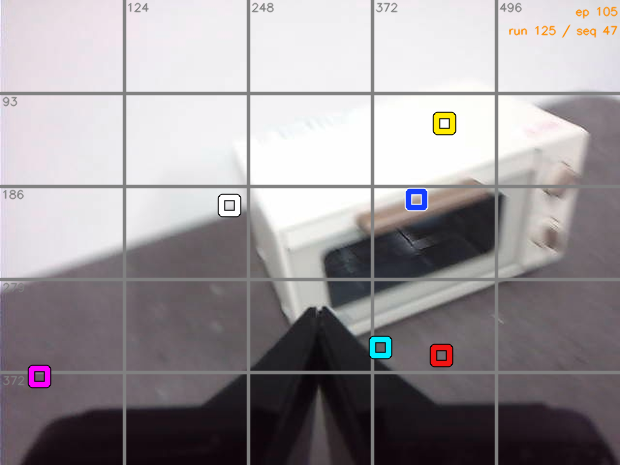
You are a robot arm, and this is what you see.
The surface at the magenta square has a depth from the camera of 21.7in.
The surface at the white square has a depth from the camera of 30.5in.
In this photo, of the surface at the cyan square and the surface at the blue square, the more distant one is the surface at the cyan square.
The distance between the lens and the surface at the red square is 20.4in.
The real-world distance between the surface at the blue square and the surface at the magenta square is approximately 19.9in.
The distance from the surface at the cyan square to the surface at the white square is 15.1in.
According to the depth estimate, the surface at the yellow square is 20.7in from the camera.
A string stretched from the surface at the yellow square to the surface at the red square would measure 10.8in.
